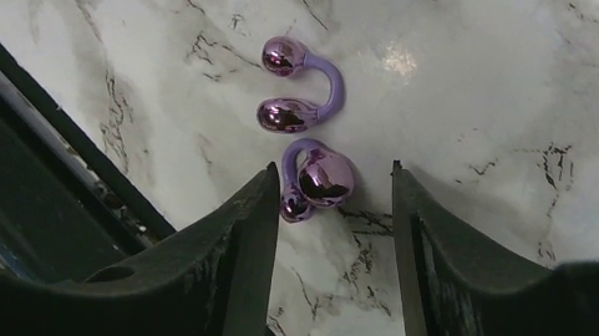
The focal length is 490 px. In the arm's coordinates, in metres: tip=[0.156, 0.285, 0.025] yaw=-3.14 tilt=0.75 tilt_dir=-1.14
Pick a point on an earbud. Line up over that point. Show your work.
Earbud: pixel (321, 183)
Going straight down, the gripper lands at: (337, 180)
Error right in the image ≈ -0.005 m
Error up in the image ≈ -0.001 m
Image right, in the arm's axes = (cos(yaw), sin(yaw)) = (cos(-3.14), sin(-3.14)) = (-1.000, -0.002)
Image up, in the arm's axes = (-sin(yaw), cos(yaw)) = (0.002, -1.000)
Move = error right × image right + error up × image up = -0.005 × (-1.000, -0.002) + (-0.001) × (0.002, -1.000) = (0.005, 0.001) m
New position = tip + move = (0.156, 0.285) + (0.005, 0.001) = (0.161, 0.286) m
Distance to move = √(0.005² + 0.001²) = 0.005 m
Already lined up (within 0.02 m)? 0.005 < 0.02, so yes
